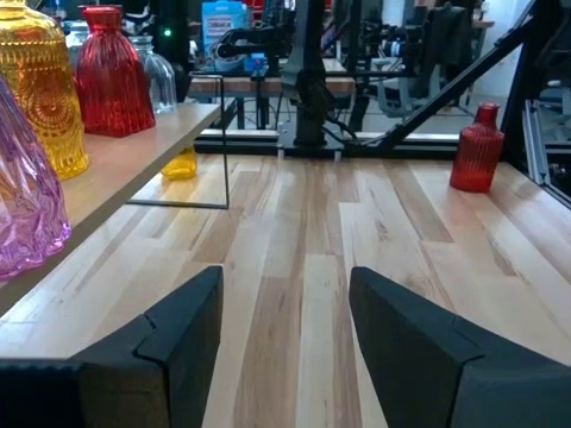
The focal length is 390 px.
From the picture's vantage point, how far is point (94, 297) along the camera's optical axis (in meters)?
0.36

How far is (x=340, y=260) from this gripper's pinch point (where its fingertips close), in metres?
0.33

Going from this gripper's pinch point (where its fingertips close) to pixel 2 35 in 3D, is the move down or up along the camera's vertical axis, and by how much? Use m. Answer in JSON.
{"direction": "up", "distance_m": 0.121}

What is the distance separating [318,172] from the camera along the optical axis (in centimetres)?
67.9

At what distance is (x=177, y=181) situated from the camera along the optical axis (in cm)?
63.9

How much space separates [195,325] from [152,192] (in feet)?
1.86

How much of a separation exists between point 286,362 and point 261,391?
33mm

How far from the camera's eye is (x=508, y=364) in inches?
2.35

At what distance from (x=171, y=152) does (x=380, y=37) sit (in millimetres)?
2060

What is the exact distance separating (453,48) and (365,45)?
0.99m

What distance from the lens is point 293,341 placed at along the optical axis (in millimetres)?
322

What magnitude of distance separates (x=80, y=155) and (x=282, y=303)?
0.22 m

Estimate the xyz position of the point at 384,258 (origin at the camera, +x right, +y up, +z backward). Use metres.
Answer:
(0.110, -0.050, -0.439)

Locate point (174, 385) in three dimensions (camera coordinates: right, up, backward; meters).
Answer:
(-0.018, -0.027, -0.060)

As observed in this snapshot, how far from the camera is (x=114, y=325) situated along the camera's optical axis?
33.2 cm

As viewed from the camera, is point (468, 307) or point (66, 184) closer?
point (66, 184)

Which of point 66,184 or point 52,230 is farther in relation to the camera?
point 66,184

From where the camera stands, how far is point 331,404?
270mm

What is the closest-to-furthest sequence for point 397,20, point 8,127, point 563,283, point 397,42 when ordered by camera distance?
point 8,127, point 563,283, point 397,42, point 397,20

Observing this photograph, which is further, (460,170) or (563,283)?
(460,170)

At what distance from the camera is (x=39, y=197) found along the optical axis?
0.518ft

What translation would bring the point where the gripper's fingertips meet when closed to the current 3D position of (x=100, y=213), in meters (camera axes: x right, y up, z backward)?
(-0.111, 0.020, -0.110)

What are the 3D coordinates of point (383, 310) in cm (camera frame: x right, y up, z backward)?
(2.1, -2.1, -8.6)

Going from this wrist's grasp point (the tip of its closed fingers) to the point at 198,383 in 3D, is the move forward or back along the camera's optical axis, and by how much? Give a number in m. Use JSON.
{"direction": "back", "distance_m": 0.033}

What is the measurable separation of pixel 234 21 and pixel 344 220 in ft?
5.63

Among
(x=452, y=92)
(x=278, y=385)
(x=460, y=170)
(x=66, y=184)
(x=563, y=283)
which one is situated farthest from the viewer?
(x=452, y=92)

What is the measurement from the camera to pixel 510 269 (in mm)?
425
